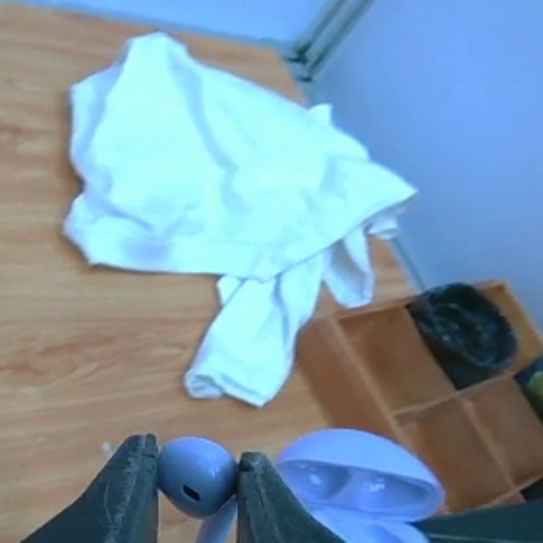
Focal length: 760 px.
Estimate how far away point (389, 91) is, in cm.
81.9
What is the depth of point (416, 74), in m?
0.790
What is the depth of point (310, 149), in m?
0.624
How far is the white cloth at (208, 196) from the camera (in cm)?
58.5
